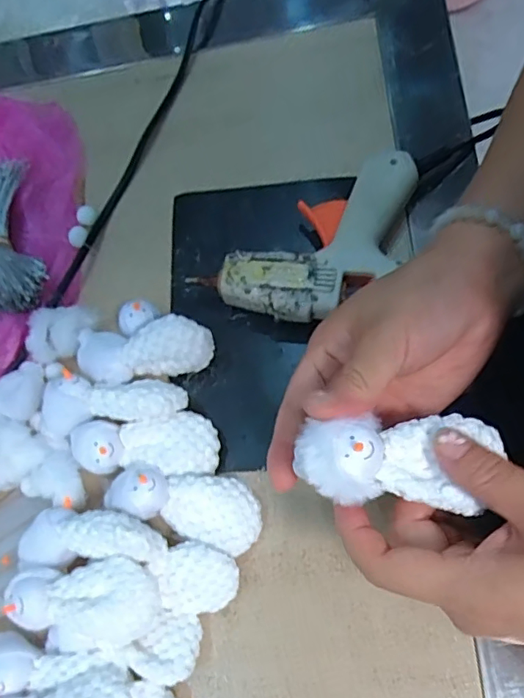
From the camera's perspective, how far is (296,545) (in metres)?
0.291

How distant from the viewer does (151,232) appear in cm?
39.9

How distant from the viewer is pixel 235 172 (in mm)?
405

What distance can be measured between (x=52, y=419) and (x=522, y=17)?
1413mm

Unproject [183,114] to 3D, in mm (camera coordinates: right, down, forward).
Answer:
(-57, -154, 427)

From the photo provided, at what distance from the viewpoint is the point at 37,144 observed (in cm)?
41.7

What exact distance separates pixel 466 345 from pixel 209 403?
0.153 metres

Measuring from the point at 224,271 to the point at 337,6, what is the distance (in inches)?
9.54

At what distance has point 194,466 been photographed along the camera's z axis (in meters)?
0.302

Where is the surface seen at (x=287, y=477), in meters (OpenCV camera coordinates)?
(0.011, 0.061, 0.239)

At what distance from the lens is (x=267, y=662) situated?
264 millimetres

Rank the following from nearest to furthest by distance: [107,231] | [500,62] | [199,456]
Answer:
[199,456] < [107,231] < [500,62]

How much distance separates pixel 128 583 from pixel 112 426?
0.094m

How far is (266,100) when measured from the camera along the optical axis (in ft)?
1.423

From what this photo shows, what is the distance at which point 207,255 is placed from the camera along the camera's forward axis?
0.380 meters

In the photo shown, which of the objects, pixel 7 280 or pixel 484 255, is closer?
pixel 484 255

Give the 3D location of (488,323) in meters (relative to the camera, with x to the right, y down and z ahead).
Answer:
(0.101, -0.007, 0.252)

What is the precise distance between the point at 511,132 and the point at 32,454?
30.9 centimetres

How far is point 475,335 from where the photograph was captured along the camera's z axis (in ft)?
0.829

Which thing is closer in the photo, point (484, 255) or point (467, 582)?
point (467, 582)

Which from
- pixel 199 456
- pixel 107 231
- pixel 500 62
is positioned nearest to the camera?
pixel 199 456

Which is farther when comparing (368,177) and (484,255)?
(368,177)

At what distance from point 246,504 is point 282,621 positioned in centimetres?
6.9
